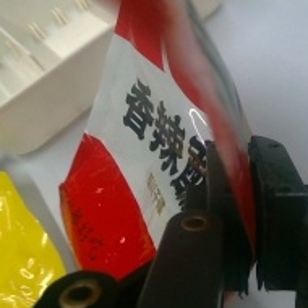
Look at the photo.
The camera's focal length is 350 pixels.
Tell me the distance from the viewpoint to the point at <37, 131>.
25.3cm.

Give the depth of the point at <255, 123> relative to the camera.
21.7cm.

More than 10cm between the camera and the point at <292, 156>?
Yes.

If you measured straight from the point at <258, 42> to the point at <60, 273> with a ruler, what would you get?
20.3cm.

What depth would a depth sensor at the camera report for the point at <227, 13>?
28.8cm.

